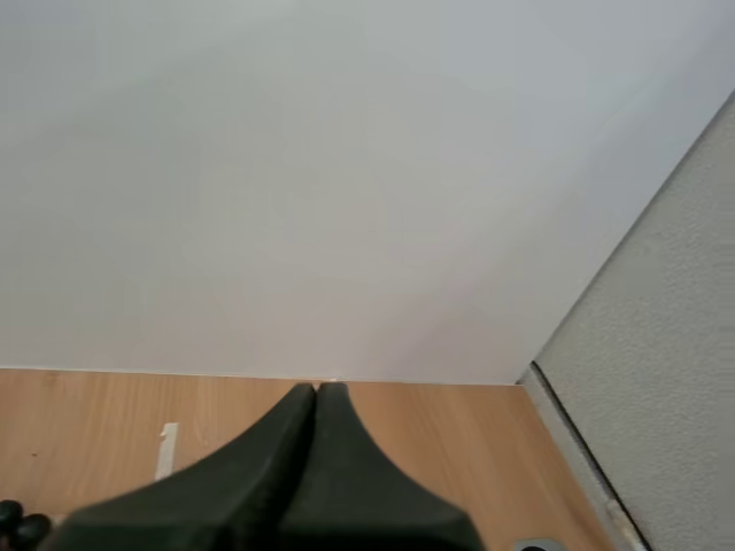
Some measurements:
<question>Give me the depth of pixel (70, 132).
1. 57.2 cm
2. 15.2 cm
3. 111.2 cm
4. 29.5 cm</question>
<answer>4</answer>
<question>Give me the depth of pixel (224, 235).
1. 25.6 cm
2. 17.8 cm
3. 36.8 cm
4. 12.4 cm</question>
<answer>3</answer>
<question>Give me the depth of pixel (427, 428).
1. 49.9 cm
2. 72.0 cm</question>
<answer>1</answer>
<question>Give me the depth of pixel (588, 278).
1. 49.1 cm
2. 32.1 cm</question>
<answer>1</answer>
